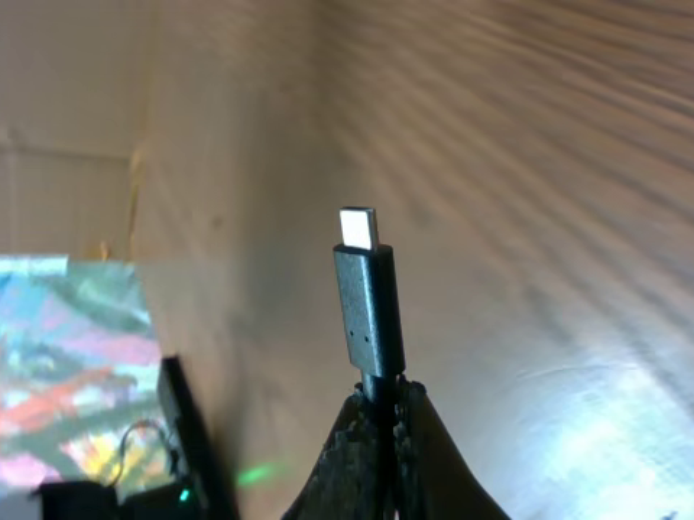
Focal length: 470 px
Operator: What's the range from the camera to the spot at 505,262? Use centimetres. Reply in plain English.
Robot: Looks like 19.7 cm.
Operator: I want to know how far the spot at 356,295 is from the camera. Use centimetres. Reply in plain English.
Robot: 9.1 cm or so.
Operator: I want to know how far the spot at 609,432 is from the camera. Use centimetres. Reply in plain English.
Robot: Depth: 16.1 cm.
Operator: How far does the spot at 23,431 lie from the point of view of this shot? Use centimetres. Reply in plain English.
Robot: I'd estimate 105.9 cm.
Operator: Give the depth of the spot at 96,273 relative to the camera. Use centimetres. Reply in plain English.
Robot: Its depth is about 94.1 cm.
